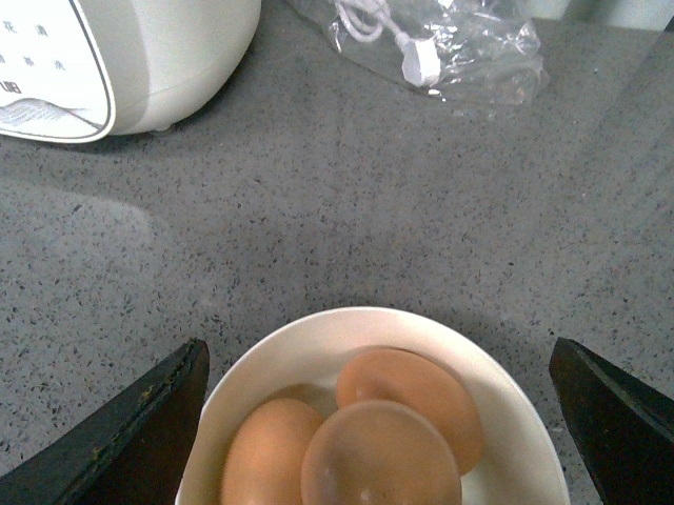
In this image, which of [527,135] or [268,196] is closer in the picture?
[268,196]

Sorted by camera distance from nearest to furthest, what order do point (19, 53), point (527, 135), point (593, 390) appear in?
point (593, 390)
point (19, 53)
point (527, 135)

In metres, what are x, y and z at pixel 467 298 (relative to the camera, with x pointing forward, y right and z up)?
(0.216, 0.066, -0.021)

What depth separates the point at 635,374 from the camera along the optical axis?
195 millimetres

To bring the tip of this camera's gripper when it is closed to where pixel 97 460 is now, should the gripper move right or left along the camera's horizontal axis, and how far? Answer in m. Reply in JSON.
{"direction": "left", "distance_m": 0.044}

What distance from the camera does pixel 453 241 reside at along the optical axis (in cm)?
23.8

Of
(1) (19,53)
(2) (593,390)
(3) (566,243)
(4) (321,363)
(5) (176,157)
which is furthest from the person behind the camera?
(5) (176,157)

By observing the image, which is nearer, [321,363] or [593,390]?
[593,390]

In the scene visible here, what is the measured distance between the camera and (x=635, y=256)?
0.237m

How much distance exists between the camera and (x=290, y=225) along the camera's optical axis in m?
0.241

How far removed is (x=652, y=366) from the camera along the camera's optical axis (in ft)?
0.649

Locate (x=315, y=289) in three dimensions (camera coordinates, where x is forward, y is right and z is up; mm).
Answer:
(216, -12, -16)

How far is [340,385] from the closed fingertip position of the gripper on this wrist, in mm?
57

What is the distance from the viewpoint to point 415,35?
0.317m

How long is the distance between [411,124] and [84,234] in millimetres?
221

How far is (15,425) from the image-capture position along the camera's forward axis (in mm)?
174

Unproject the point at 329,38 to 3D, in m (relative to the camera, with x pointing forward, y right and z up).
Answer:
(0.362, -0.008, 0.191)

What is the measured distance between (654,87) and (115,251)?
0.419 m

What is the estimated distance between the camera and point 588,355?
0.092m

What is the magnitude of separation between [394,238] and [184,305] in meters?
0.117

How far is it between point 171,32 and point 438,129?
18.0 centimetres

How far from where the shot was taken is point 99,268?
0.220m

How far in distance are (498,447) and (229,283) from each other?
143 mm

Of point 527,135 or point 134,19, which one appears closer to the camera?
point 134,19

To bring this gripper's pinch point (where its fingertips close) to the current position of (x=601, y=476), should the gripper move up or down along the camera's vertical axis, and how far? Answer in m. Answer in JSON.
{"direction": "down", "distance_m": 0.022}

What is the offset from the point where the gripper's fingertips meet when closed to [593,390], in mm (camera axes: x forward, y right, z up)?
(-14, 45, -5)
